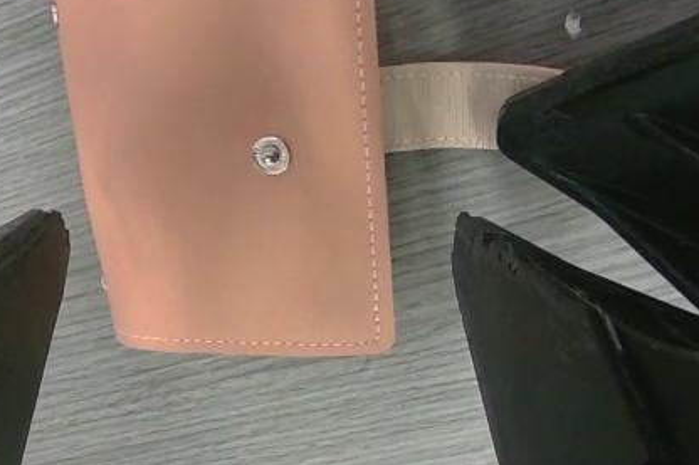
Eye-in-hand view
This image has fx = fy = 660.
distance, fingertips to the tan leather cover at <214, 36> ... 0.045 meters.
